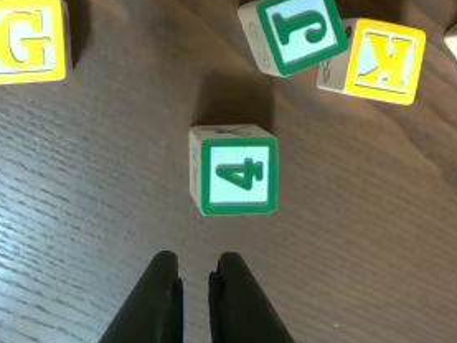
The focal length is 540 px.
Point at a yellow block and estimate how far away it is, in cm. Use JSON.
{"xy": [383, 70], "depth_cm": 21.0}
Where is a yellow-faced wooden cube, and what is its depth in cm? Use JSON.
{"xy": [20, 23], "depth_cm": 18.8}
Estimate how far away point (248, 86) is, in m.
0.234
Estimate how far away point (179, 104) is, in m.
0.230
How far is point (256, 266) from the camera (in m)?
0.242
